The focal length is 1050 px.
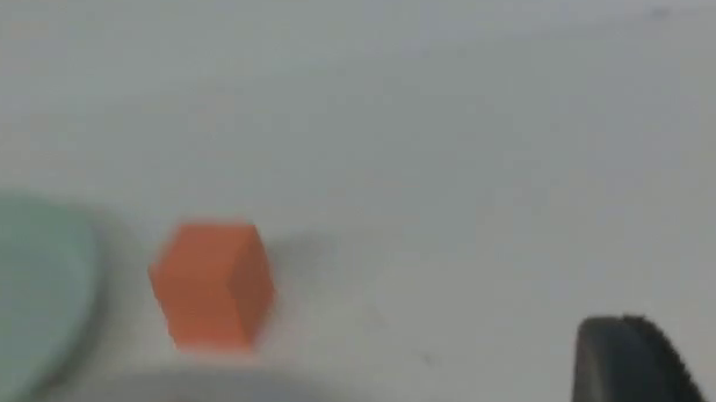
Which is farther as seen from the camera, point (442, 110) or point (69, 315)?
point (442, 110)

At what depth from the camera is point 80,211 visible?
1.717 ft

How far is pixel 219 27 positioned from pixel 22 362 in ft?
0.809

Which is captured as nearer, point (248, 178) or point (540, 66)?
point (248, 178)

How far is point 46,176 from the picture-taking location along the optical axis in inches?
22.01

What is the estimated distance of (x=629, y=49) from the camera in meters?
0.559

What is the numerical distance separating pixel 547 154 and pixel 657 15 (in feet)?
0.482

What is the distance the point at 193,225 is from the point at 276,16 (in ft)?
0.681

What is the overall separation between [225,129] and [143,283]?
12.5 centimetres

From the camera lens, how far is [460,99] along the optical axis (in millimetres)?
545

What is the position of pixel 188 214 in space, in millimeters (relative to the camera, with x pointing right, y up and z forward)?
(-81, -7, 503)

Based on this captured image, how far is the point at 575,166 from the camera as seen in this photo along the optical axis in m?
0.479

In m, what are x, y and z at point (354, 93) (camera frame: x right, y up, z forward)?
(-0.002, 0.059, 0.573)

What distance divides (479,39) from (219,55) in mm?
151

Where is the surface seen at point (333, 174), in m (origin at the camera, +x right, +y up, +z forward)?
(-0.012, 0.013, 0.509)

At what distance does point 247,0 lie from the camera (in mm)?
593

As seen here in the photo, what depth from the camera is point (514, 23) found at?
1.956 ft

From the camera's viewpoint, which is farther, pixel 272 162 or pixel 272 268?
pixel 272 162

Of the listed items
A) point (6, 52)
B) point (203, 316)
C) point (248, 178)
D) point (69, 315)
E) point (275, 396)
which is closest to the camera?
point (275, 396)

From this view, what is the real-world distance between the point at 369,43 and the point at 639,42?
149 millimetres

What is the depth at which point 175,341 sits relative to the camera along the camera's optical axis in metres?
0.429

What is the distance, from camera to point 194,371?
15.20 inches

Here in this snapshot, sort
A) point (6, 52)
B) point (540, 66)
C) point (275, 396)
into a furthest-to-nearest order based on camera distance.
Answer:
point (6, 52), point (540, 66), point (275, 396)
